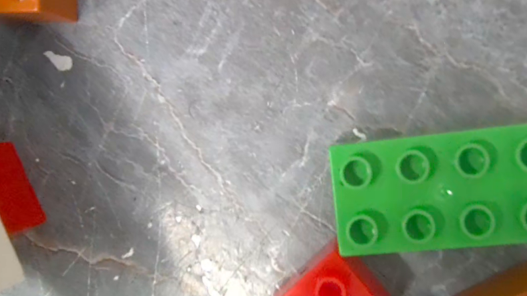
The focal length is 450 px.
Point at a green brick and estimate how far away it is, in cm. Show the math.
Location: (466, 189)
Edges: (441, 134), (453, 248)
Apparent span = sqrt((453 - 441)^2 + (248 - 134)^2) = 115 px
True span: about 3.1 cm
Distance = focal length * true span / apparent span = 450 * 3.1 / 115 = 12.1 cm
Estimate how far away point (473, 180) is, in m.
0.128
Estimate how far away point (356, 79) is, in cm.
15.0
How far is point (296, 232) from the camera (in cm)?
15.7
